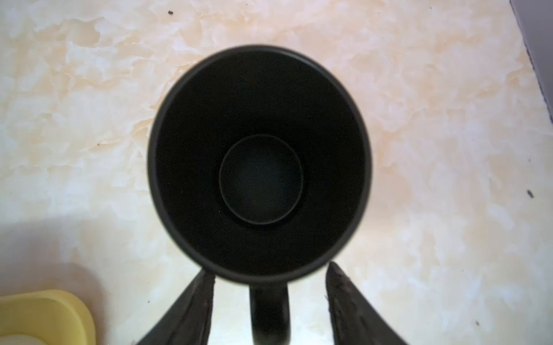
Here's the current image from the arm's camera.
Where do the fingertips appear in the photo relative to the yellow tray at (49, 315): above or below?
above
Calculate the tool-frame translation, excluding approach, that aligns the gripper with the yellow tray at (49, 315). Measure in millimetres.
left by 155 mm, then down by 65 mm
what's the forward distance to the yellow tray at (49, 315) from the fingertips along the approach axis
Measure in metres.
0.017 m
